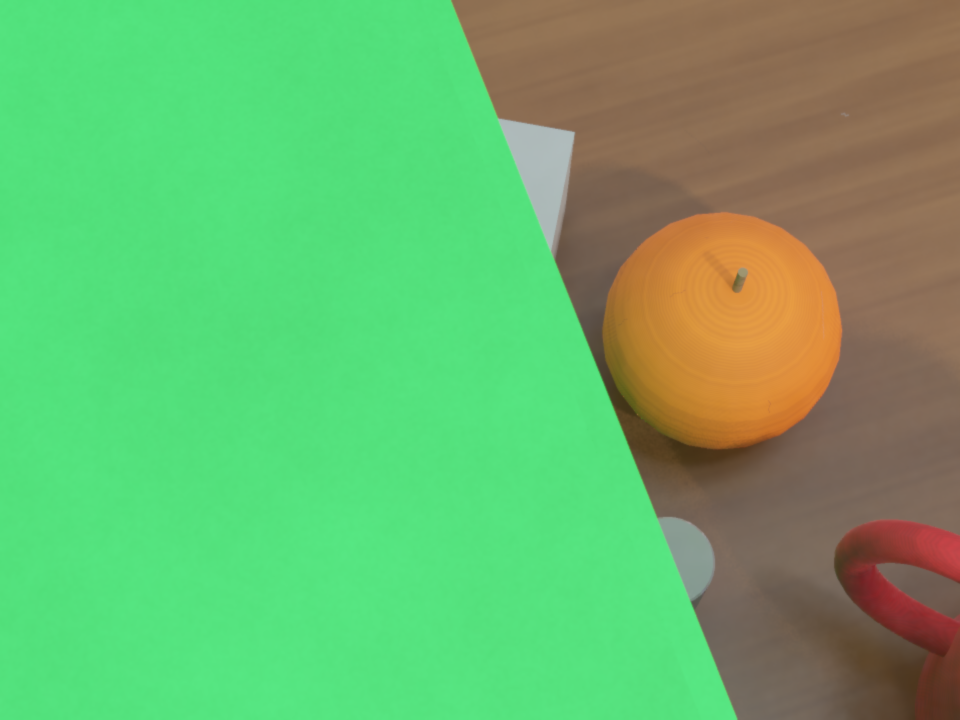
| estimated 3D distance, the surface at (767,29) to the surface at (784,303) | 13 cm. |
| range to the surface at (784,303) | 43 cm. |
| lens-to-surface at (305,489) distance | 21 cm. |
